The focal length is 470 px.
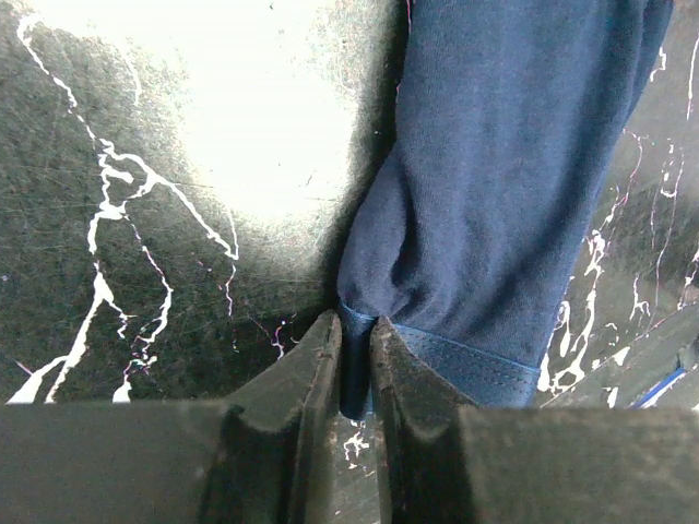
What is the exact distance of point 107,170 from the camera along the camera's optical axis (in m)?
0.104

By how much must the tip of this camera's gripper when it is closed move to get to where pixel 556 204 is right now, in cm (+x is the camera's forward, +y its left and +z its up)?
(2.3, -7.5, 4.0)

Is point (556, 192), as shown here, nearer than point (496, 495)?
No

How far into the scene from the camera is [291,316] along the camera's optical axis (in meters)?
0.142

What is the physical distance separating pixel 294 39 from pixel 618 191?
168 millimetres

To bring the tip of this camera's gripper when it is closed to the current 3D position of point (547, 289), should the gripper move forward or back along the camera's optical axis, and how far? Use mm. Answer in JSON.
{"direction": "forward", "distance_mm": 25}

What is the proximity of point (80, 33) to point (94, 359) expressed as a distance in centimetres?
7.4

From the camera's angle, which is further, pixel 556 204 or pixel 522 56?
pixel 556 204

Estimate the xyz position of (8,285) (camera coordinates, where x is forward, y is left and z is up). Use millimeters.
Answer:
(102, 73, -5)

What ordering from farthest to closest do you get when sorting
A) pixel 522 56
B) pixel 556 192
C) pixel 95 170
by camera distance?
1. pixel 556 192
2. pixel 522 56
3. pixel 95 170

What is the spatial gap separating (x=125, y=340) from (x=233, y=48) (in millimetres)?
75

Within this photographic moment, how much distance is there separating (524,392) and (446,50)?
0.121 m

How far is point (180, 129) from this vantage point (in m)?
0.109

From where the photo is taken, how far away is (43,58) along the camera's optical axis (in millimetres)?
92

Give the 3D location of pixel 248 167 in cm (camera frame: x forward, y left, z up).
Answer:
(12.0, 2.5, 2.4)

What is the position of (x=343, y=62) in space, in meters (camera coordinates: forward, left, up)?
(0.123, 0.001, 0.052)

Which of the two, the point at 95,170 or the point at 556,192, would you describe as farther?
the point at 556,192

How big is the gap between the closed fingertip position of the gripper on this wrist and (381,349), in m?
0.041

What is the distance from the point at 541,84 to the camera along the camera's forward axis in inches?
6.15

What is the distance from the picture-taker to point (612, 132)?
0.550 feet

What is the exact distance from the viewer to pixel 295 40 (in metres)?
0.115

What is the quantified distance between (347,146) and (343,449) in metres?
0.111

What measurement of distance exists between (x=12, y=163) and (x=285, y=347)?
0.273 ft

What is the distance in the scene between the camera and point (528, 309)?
0.173 metres

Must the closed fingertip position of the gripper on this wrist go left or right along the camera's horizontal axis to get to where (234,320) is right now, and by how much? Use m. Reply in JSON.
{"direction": "left", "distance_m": 0.034}

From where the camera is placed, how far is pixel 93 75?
9.6 centimetres

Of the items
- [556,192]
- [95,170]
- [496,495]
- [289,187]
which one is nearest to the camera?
[496,495]
